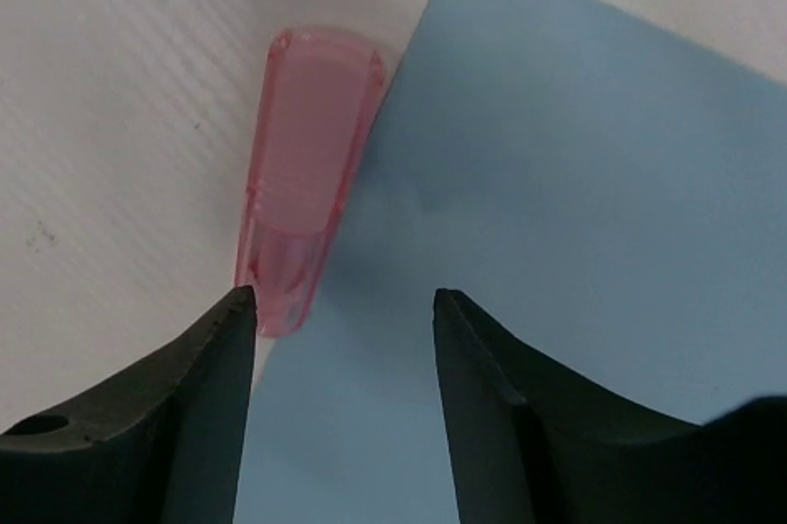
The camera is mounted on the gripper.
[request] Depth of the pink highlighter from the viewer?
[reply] Approx. 14 cm
